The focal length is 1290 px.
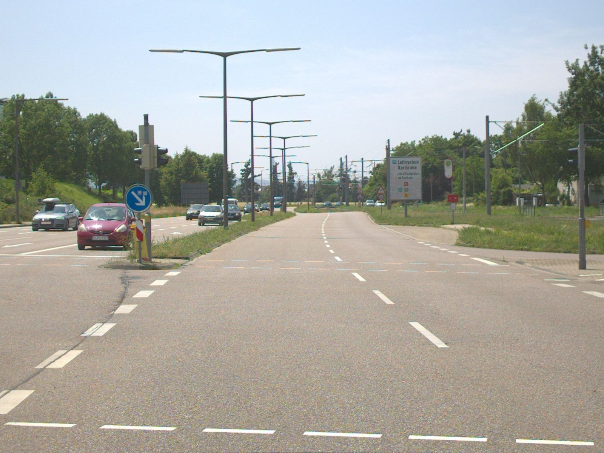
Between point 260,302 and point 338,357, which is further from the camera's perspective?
point 260,302

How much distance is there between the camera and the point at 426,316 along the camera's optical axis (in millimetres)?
17736

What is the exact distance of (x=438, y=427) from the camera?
8800mm

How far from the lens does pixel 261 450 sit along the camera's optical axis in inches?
315

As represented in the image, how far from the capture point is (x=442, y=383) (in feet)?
36.2

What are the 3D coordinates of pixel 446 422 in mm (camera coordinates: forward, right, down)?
(9106, 1015, 1367)

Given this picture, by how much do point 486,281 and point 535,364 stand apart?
13945 millimetres

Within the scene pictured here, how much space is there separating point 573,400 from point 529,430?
1.54 meters

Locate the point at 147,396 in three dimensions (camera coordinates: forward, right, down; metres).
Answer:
(10.12, -1.21, 1.32)

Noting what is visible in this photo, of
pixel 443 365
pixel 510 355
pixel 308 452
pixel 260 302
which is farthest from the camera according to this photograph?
pixel 260 302

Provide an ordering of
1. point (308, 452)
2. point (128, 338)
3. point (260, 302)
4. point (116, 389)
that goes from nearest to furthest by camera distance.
1. point (308, 452)
2. point (116, 389)
3. point (128, 338)
4. point (260, 302)

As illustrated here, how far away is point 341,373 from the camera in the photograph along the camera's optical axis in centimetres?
1160

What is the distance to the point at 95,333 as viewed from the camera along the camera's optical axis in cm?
1527

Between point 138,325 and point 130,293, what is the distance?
552 centimetres

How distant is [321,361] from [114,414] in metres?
3.49

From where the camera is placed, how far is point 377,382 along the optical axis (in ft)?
36.4

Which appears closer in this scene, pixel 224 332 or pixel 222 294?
pixel 224 332

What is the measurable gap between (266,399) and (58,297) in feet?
36.0

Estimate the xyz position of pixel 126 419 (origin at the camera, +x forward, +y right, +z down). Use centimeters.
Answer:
(916, -124, 136)

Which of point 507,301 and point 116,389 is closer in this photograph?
point 116,389

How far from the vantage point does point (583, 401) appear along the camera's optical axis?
10.2 meters

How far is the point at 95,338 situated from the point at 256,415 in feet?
18.5

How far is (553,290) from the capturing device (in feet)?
75.8
